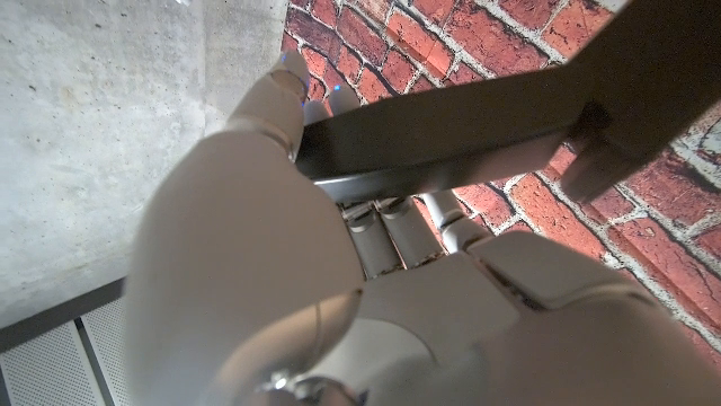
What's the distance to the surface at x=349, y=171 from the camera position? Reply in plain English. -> The depth of the surface at x=349, y=171 is 107 mm.
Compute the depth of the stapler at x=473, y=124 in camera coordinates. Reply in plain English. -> The estimated depth of the stapler at x=473, y=124 from the camera is 99 mm.
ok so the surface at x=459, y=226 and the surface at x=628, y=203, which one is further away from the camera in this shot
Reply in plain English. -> Between the surface at x=459, y=226 and the surface at x=628, y=203, the more distant from the lens is the surface at x=628, y=203.
